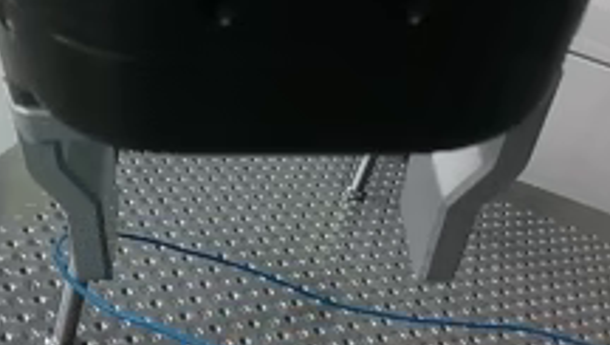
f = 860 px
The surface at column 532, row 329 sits 62.6 centimetres from the camera.
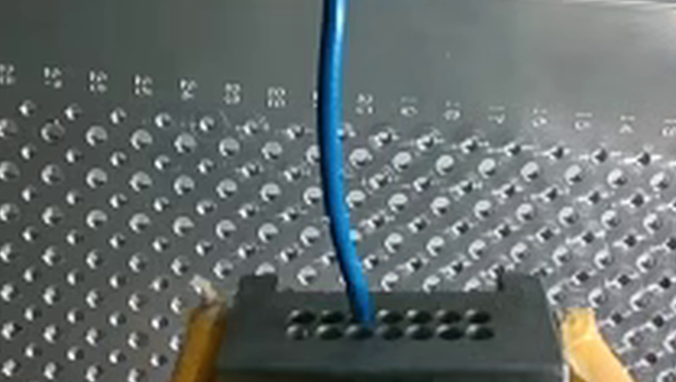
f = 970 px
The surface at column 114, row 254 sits 46.4 centimetres from the camera.
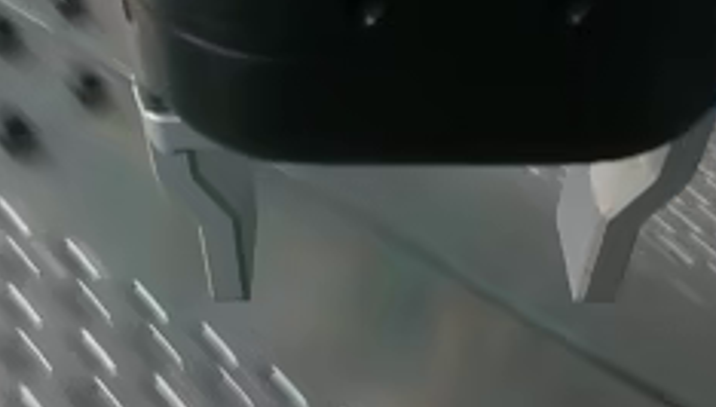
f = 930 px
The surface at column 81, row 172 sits 24.0 centimetres from the camera.
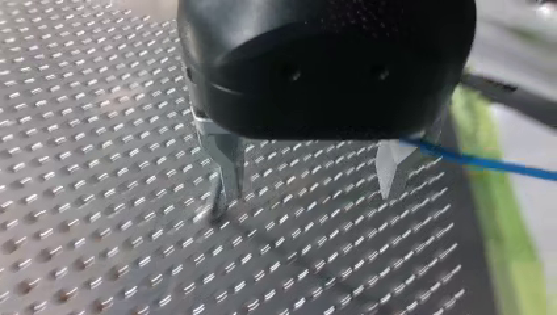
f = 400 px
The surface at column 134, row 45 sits 38.2 centimetres from the camera.
